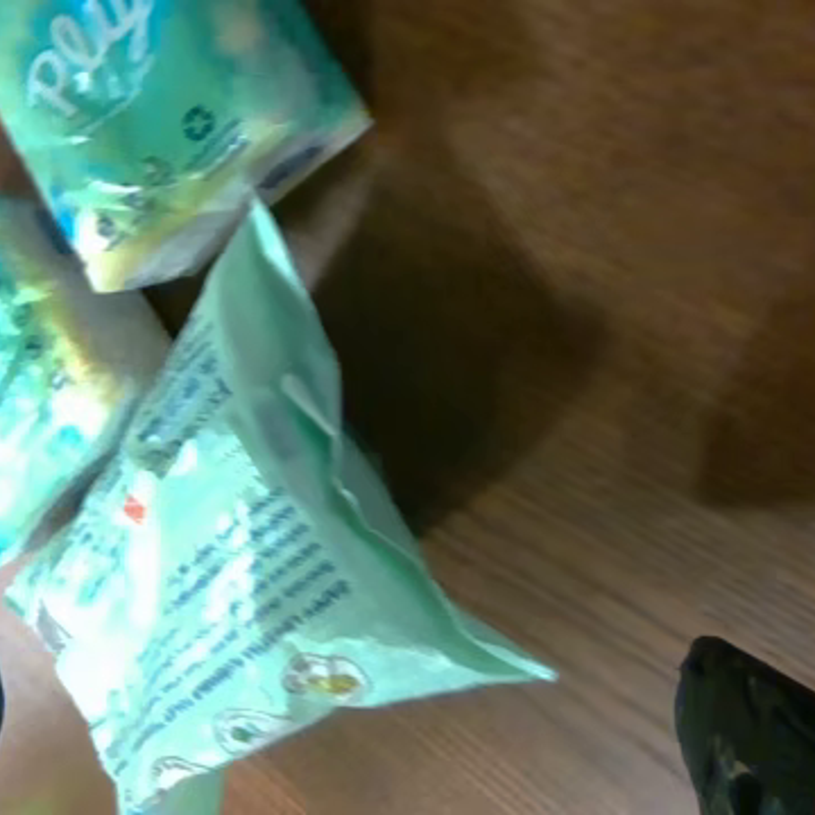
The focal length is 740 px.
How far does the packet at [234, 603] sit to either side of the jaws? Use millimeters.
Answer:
14 millimeters left
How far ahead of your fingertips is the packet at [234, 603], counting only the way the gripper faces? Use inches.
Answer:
~0.5 inches
